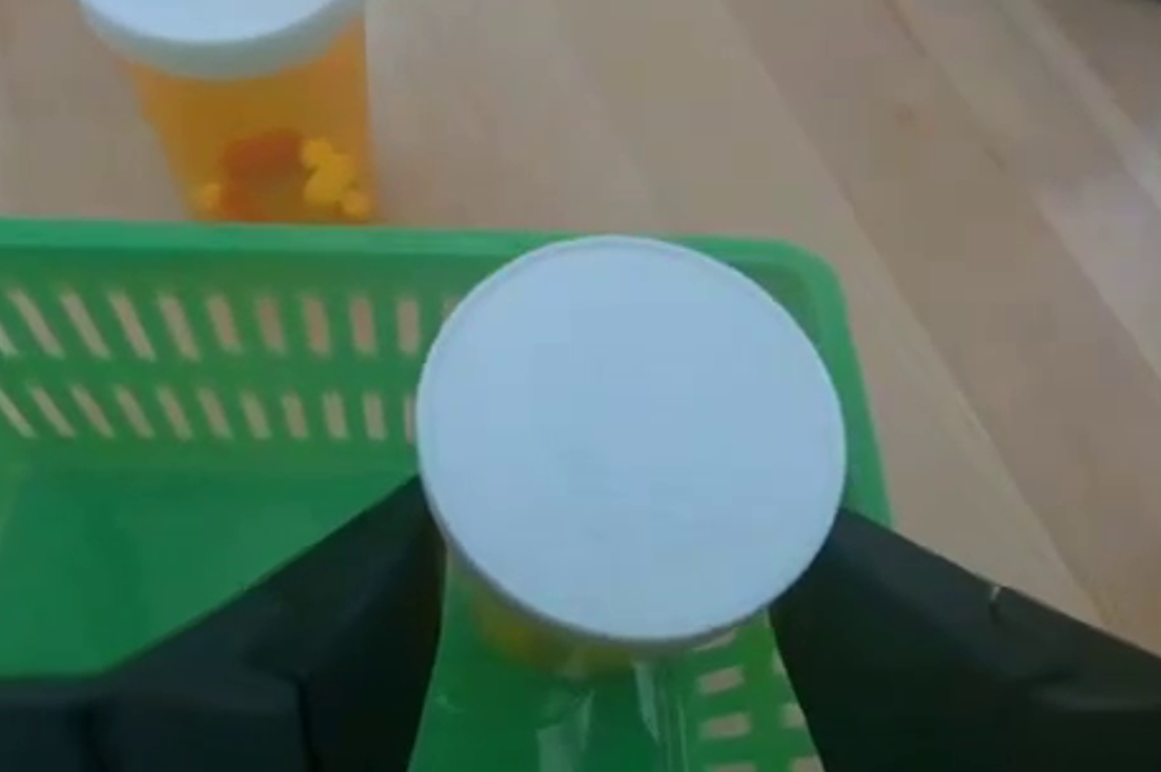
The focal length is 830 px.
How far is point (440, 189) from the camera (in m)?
0.19
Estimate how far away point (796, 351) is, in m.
0.09
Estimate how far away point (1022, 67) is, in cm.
22.5
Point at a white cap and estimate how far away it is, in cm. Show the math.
Position in the image: (633, 427)
Endpoints: (476, 288), (778, 589)
Span in pixels = √((778 − 476)² + (589 − 288)²) = 426 px
Physical span ≈ 4.3 cm
Distance from the camera = focal length × physical span ÷ span in pixels = 830 × 4.3 ÷ 426 = 8.4 cm
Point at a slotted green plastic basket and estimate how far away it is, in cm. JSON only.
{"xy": [62, 415], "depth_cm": 14.2}
